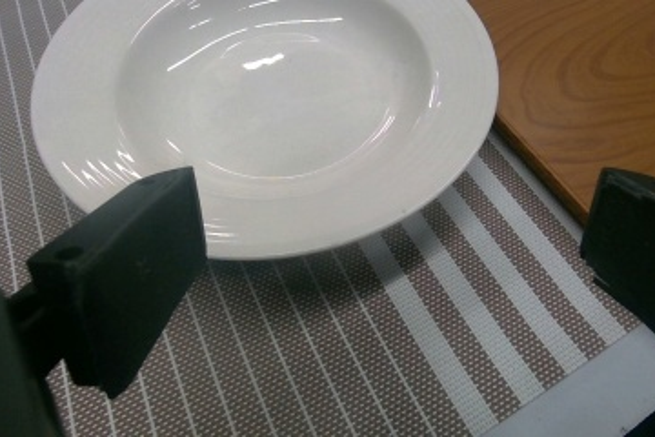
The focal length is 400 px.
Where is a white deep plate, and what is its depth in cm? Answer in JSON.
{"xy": [317, 99], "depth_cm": 21.1}
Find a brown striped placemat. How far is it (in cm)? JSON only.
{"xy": [401, 334], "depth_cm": 16.1}
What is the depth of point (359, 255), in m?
0.18
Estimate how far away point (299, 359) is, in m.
0.15
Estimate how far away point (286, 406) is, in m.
0.15
